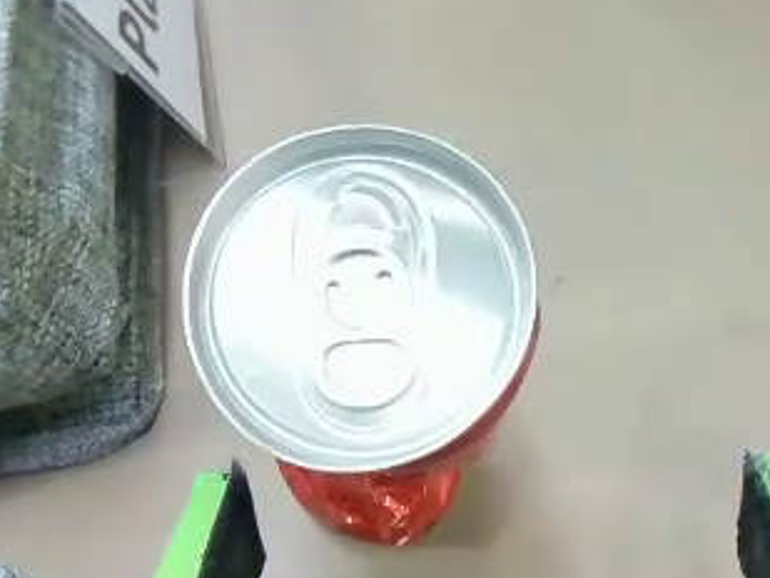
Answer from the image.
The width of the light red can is 52 millimeters.
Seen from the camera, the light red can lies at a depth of 129 millimeters.
